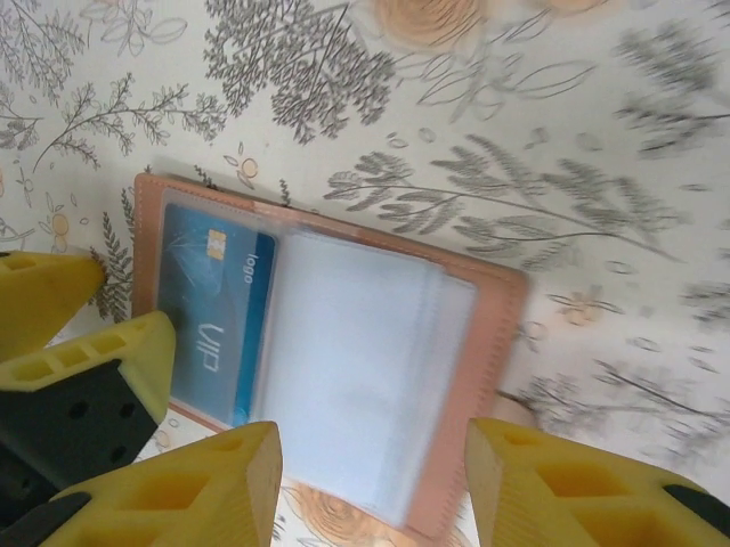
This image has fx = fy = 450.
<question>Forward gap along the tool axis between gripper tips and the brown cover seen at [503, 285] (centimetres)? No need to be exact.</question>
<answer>Roughly 6 centimetres ahead of the tips.</answer>
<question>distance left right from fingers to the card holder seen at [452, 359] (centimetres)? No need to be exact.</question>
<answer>About 3 centimetres right, I think.</answer>
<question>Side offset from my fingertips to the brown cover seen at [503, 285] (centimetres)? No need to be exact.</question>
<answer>Roughly 4 centimetres right for the brown cover seen at [503, 285].</answer>
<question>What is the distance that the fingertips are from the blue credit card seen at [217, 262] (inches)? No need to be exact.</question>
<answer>Estimated at 4 inches.</answer>
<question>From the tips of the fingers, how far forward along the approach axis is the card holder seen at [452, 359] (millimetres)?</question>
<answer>About 55 millimetres along the axis.</answer>
